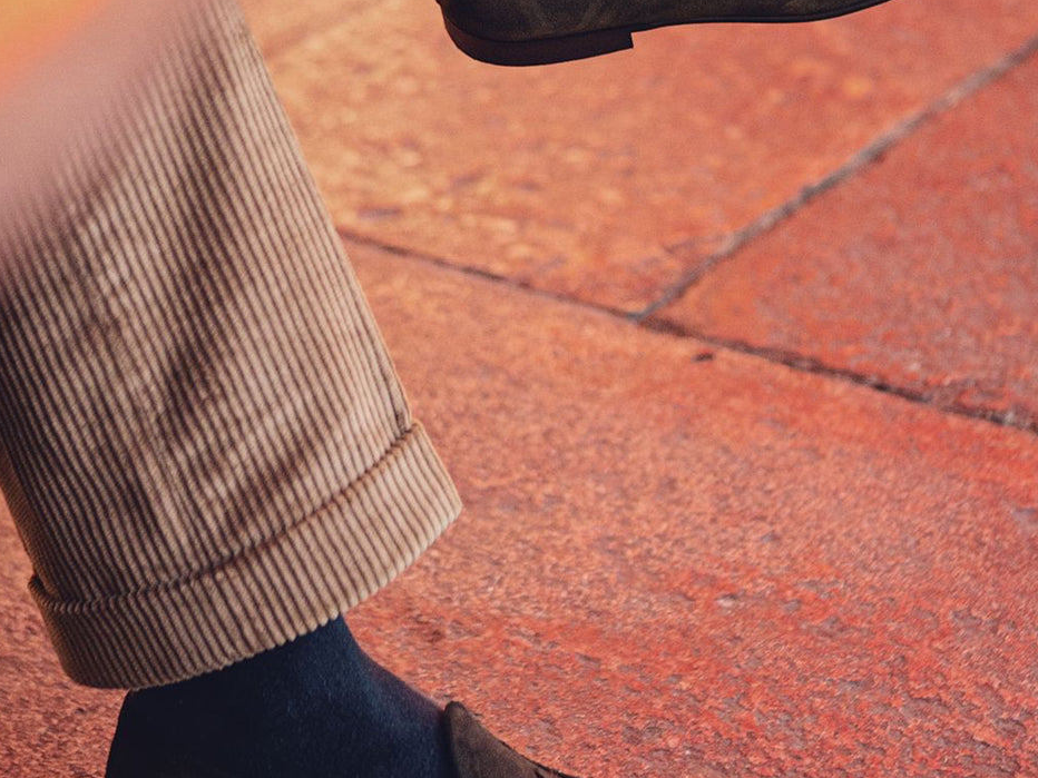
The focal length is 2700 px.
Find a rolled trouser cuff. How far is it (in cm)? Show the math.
Pixel: (263, 580)
Opposite edges: (66, 672), (454, 492)
Size in the image = sqrt((454 - 66)**2 + (672 - 492)**2) = 428 px
Physical size ~ 16.8 cm
Distance from the camera = focal length * physical size / size in the image = 2700 * 16.8 / 428 = 106.0 cm
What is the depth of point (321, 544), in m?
1.052
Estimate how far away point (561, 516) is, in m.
1.525
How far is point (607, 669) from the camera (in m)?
1.385
